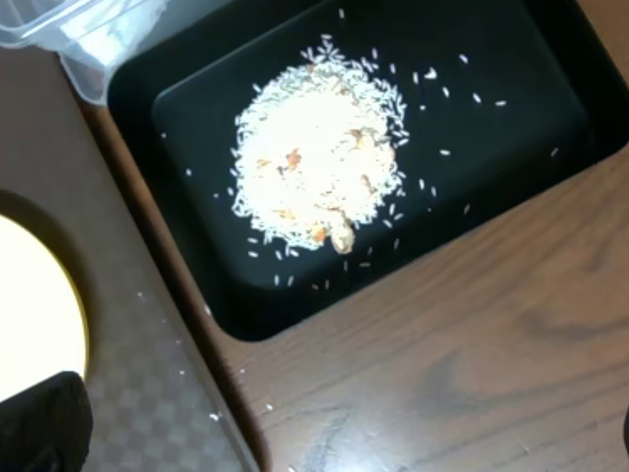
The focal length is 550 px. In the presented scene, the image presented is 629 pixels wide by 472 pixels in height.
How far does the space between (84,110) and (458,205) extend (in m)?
0.26

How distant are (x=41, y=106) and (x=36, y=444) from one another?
34.8 cm

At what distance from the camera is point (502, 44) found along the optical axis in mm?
337

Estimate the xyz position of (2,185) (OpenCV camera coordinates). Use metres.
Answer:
(-0.211, -0.034, 0.382)

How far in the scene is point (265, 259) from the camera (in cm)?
35.6

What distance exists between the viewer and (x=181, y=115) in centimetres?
36.5

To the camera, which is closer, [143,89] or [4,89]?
[143,89]

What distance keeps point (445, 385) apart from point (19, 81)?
34.9 centimetres

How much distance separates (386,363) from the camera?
34.5 cm

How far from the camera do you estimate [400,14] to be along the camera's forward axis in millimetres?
347

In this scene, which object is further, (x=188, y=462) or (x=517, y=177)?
(x=188, y=462)

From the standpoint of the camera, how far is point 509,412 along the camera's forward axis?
1.095 feet

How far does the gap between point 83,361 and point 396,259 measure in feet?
0.70

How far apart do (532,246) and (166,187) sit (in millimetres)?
235

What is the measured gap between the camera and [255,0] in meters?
0.34

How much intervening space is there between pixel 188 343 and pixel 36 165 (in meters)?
0.16

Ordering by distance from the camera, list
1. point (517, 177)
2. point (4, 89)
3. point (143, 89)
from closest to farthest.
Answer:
point (517, 177) < point (143, 89) < point (4, 89)

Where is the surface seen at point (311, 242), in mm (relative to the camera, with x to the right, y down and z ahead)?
(-1, 4, 351)

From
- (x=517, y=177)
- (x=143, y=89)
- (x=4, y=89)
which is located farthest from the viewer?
(x=4, y=89)

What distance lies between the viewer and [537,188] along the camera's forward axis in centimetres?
33.0

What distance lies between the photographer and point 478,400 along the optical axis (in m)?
0.34

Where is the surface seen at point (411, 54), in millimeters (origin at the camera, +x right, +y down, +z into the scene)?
(63, -117, 345)
